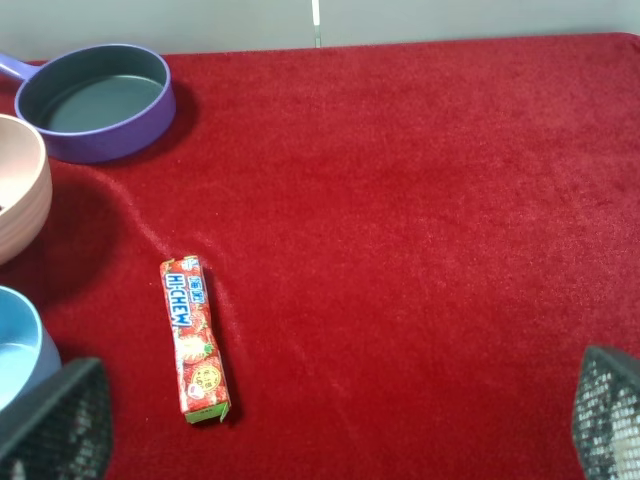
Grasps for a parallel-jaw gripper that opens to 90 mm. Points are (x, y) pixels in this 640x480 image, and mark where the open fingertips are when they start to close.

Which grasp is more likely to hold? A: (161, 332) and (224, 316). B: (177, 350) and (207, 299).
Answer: A

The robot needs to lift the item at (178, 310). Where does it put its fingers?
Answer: [[160, 347], [230, 327]]

